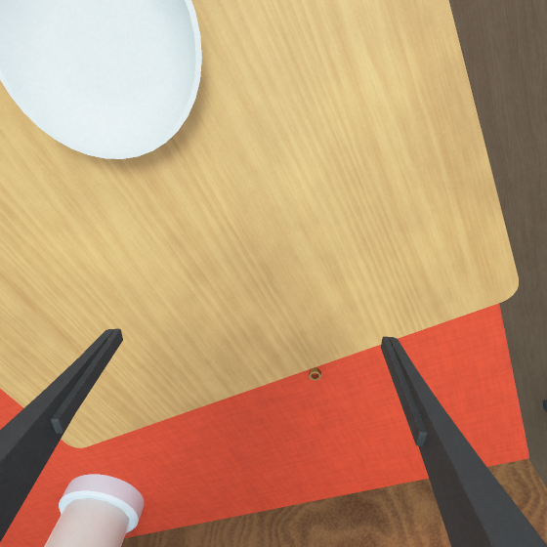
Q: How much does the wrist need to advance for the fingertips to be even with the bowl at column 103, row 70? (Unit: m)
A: around 0.131 m
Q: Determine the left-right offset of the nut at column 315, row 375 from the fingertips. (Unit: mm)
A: 39 mm right
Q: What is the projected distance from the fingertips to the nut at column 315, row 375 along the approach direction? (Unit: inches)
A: around 5.5 in
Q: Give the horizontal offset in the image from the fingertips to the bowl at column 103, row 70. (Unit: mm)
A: 92 mm left
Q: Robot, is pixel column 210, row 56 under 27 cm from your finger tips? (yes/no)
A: yes
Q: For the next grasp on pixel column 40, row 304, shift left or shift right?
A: left
